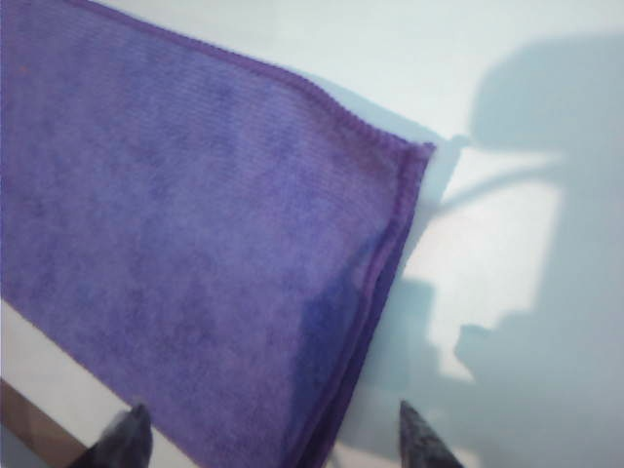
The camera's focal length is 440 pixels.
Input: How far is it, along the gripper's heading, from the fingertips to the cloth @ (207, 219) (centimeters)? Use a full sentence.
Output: The along-axis distance from the fingertips to the cloth @ (207, 219) works out to 8.3 cm.
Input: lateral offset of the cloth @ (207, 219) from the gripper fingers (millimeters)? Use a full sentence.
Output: With respect to the gripper tips, the lateral displacement of the cloth @ (207, 219) is 35 mm to the left.
